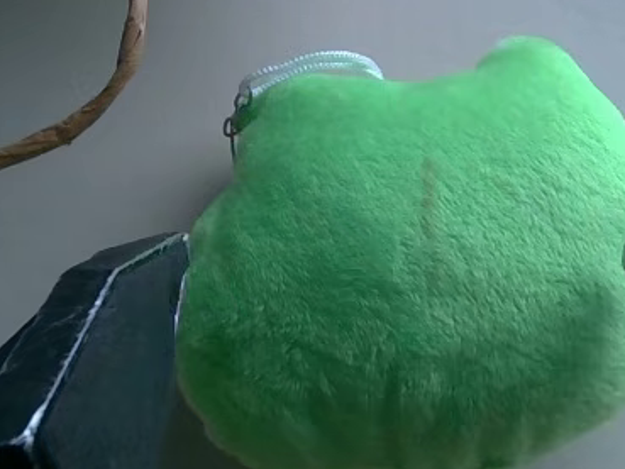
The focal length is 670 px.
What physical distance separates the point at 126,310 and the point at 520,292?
0.179 feet

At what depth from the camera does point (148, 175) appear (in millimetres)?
145

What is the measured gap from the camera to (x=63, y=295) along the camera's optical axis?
0.252ft

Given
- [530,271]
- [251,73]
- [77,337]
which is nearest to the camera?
[77,337]

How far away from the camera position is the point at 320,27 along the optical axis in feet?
0.51

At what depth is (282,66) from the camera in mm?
148

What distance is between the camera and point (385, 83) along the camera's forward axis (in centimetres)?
11.8

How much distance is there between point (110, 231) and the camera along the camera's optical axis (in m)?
0.14

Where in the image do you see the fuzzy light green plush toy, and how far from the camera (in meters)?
(425, 266), 0.103 meters

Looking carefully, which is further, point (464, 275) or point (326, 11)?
point (326, 11)

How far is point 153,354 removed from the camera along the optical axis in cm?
8.7

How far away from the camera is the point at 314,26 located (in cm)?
15.5

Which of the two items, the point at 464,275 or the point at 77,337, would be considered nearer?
the point at 77,337

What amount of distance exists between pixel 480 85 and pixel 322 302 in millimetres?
50

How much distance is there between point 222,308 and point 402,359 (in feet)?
0.09

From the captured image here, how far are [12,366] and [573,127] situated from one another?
0.09 m

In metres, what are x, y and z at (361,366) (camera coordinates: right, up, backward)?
(0.008, -0.020, -0.102)

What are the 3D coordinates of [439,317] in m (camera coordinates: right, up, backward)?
(0.019, -0.013, -0.102)
